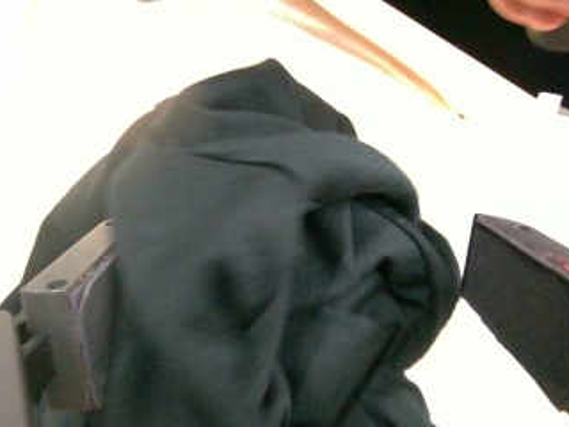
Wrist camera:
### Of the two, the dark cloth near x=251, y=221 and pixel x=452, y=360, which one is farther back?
pixel x=452, y=360

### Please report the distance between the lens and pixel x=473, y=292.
9.8 centimeters

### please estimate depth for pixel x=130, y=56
25.9 centimeters

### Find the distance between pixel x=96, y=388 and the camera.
7.1 centimeters

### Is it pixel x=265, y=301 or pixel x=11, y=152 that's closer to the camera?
pixel x=265, y=301

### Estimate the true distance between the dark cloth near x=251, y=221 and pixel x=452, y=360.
17.7 centimeters

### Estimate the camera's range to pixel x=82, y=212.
11.3 centimeters

